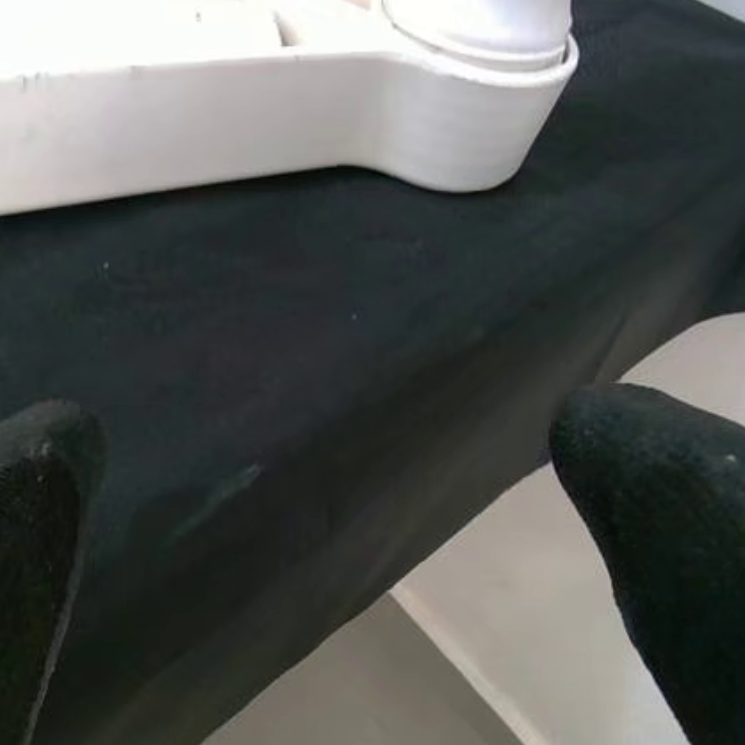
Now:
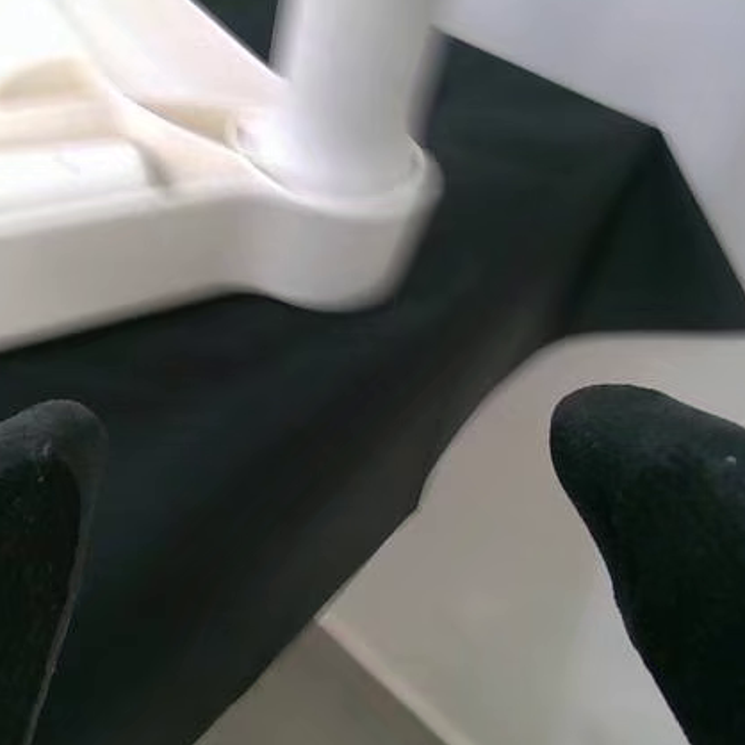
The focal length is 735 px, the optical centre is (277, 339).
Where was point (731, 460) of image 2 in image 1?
on the gripper
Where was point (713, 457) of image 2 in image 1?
on the gripper
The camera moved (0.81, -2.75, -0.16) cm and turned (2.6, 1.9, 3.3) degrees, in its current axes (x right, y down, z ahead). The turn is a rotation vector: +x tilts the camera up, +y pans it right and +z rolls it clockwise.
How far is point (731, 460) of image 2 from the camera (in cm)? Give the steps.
In image 1: it moves with the camera, so can't triangulate
Estimated depth ≈ 7.2 cm
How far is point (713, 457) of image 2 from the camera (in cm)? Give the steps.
In image 1: it moves with the camera, so can't triangulate
Estimated depth ≈ 7.3 cm
